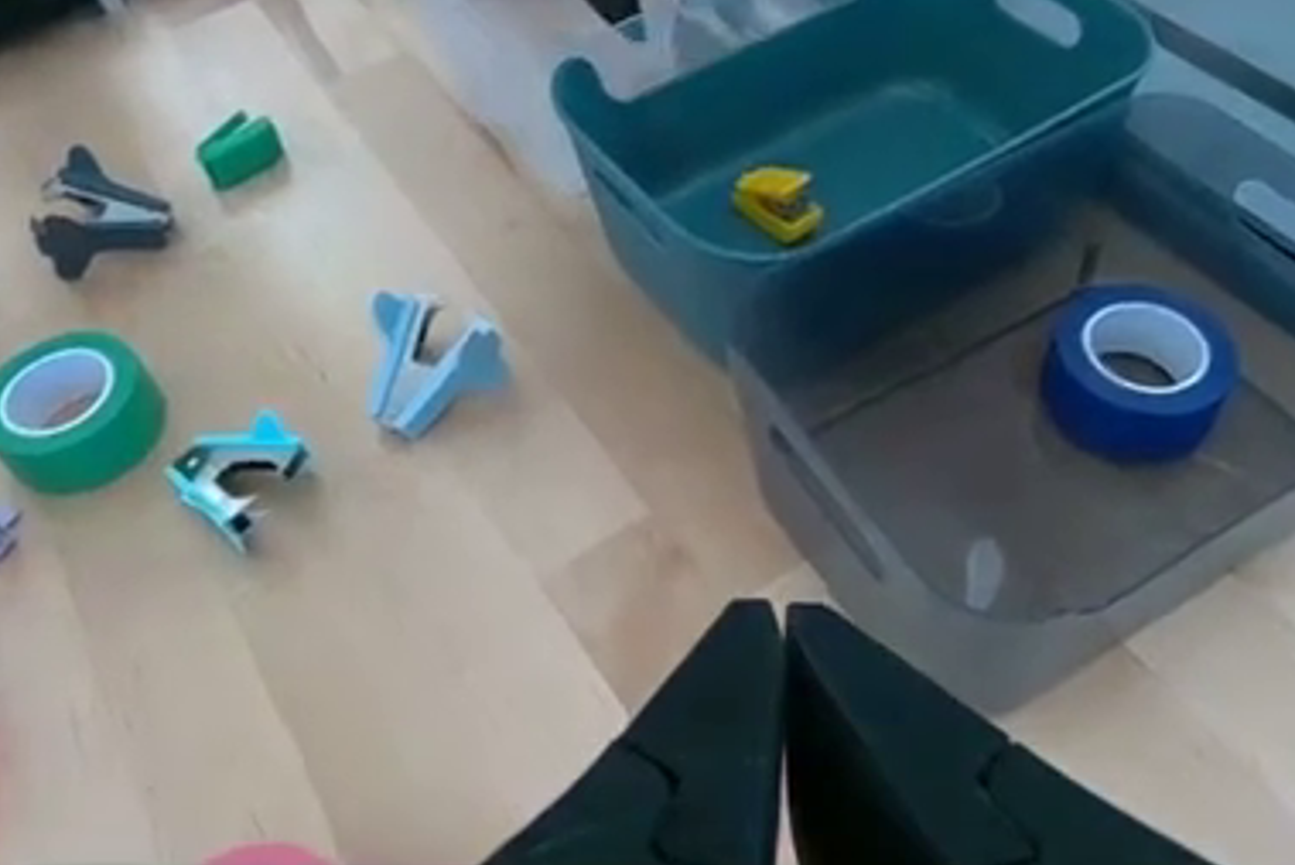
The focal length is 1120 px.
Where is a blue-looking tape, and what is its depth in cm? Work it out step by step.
Position in the image: (1132, 418)
Edges: (1046, 353), (1229, 396)
Size in pixels = sqrt((1229 - 1046)^2 + (396 - 353)^2) = 188 px
Real size: about 6.1 cm
Depth = focal length * real size / size in pixels = 1120 * 6.1 / 188 = 36.3 cm
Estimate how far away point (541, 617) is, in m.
0.373
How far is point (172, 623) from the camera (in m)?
0.381
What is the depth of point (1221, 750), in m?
0.330
